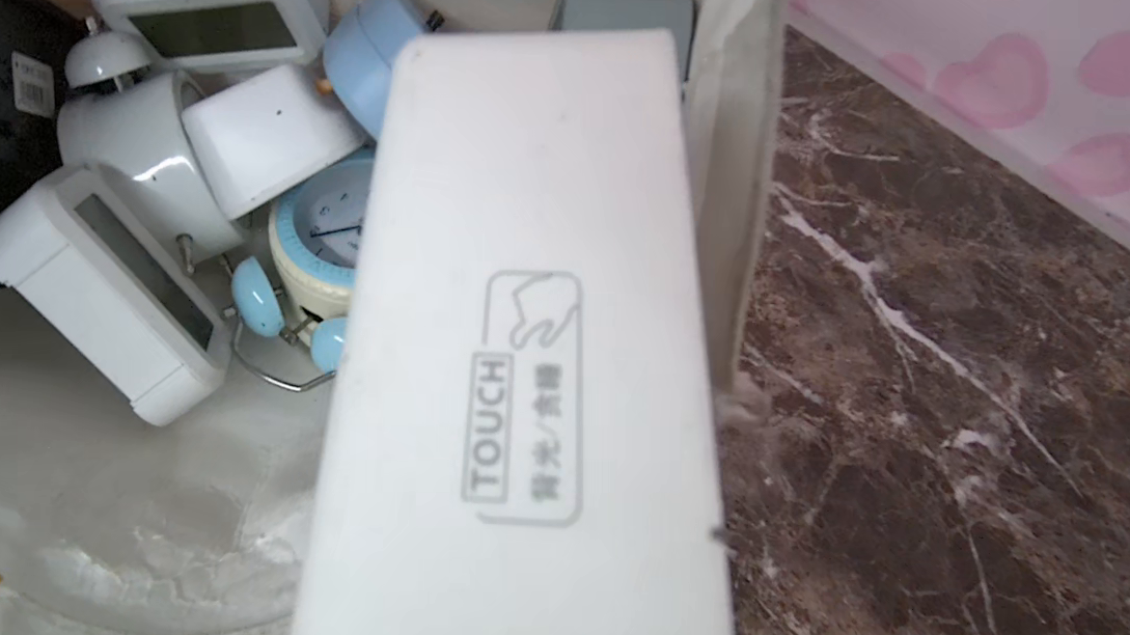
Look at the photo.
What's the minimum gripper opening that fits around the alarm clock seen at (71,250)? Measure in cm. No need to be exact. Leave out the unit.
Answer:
5
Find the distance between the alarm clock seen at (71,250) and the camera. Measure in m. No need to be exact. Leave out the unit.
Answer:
0.23
